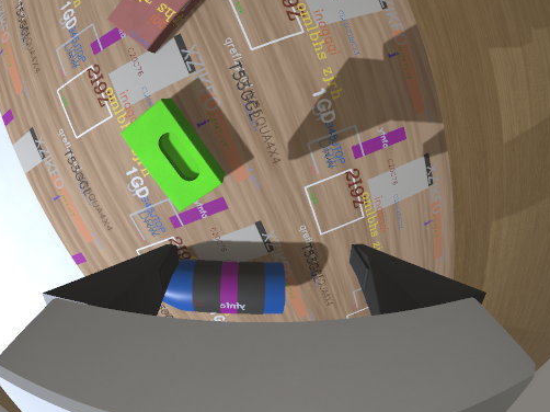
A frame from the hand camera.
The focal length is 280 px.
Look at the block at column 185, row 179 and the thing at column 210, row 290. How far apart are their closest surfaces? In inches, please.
2
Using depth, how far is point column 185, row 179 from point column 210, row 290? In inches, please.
3
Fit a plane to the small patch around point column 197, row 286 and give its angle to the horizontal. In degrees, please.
38
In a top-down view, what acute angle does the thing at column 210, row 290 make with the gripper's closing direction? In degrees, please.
3
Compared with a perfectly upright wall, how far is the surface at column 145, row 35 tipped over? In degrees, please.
90
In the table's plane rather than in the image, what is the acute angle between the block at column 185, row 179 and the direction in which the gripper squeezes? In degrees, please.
57
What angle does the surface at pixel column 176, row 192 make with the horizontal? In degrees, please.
0
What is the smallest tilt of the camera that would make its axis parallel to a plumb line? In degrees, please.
24
